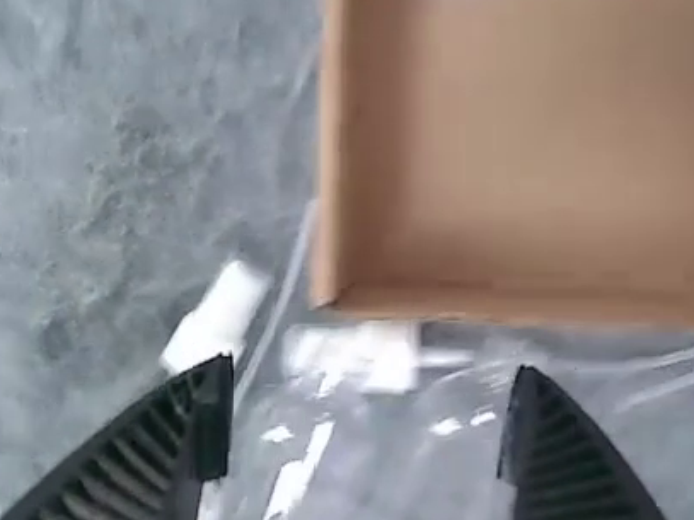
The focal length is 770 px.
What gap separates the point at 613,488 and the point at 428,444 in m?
0.16

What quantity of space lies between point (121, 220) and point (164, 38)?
6.3 cm

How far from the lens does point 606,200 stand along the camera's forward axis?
24.5 centimetres

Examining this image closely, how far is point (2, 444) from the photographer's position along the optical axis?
0.28 m

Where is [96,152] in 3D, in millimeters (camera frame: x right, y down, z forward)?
(-85, -37, 258)

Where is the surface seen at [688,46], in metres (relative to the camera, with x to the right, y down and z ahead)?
(0.103, -0.064, 0.237)

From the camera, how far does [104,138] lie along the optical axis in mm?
258

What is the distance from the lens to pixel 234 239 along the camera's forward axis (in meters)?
0.26

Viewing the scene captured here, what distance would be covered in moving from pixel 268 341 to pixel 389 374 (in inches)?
1.67

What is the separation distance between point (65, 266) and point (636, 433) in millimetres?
199

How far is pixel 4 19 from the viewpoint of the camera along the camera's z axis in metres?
0.26

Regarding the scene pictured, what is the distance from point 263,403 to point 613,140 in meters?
0.14

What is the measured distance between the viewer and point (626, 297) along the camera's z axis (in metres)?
0.25

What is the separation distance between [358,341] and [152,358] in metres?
0.07

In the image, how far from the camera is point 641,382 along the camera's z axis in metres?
0.25

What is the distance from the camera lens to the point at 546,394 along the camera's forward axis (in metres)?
0.12

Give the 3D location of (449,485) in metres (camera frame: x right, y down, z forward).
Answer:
(0.034, 0.076, 0.260)

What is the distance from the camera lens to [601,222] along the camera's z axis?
9.69 inches
